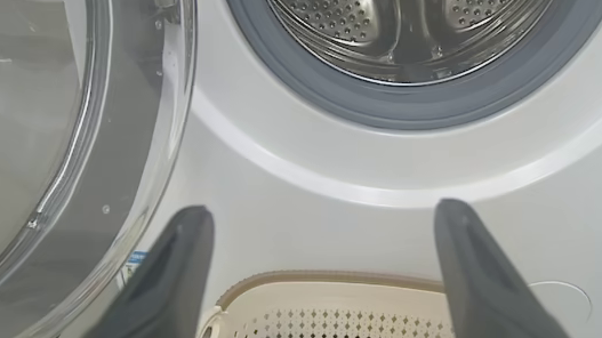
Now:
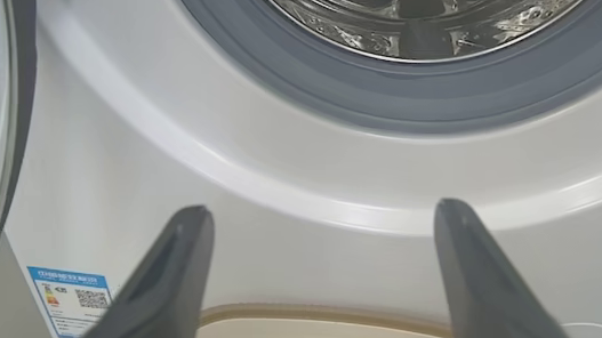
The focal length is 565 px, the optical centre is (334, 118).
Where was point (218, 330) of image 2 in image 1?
[262, 293]
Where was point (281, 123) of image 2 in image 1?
[313, 126]
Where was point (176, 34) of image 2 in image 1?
[242, 63]
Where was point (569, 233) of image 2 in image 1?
[527, 203]
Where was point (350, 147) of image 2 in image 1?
[363, 143]
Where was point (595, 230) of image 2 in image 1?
[546, 199]
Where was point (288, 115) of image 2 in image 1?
[318, 120]
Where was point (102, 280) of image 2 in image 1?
hidden
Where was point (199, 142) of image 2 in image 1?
[254, 142]
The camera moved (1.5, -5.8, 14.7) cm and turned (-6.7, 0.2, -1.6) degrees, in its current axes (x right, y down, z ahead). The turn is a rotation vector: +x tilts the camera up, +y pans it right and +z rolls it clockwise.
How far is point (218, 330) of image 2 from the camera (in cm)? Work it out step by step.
Same point in image 1: (262, 293)
Lens distortion: small
With the camera's turn undone = (262, 293) rotated by (6.7, -0.2, 1.6) degrees = (258, 221)
Disparity in y = 221 - 330 = -109 px
Pixels from centre = 221 - 118 = 103 px
Depth = (focal length * move down - pixels from centre * move ahead) / disparity = (565 * (-5.8) - 103 * 14.7) / (-109) = (-3277 - 1514.1) / (-109) = -4791.1 / (-109) = 44.0 cm
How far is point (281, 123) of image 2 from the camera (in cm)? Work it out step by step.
Same point in image 1: (313, 126)
Lens distortion: small
With the camera's turn undone = (313, 126) rotated by (6.7, -0.2, 1.6) degrees = (312, 59)
Disparity in y = 59 - 123 = -64 px
Pixels from centre = 59 - 118 = -59 px
Depth = (focal length * move down - pixels from centre * move ahead) / disparity = (565 * (-5.8) - (-59) * 14.7) / (-64) = (-3277 - (-867.3)) / (-64) = -2409.7 / (-64) = 37.7 cm
